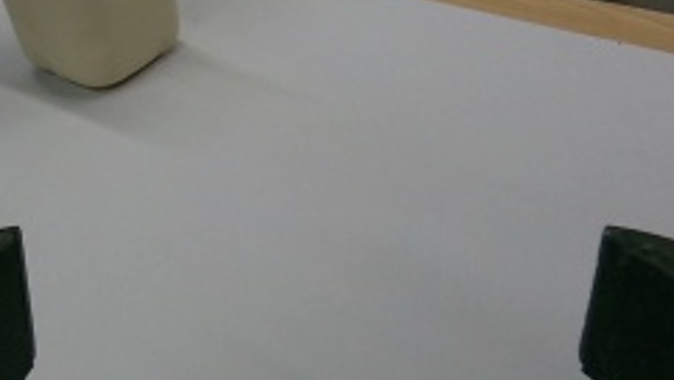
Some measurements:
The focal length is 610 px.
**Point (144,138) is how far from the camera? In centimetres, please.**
31

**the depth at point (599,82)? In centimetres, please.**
36

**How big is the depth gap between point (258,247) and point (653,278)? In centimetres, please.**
17

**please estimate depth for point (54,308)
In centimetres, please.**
23

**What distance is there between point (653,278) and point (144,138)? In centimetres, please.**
27

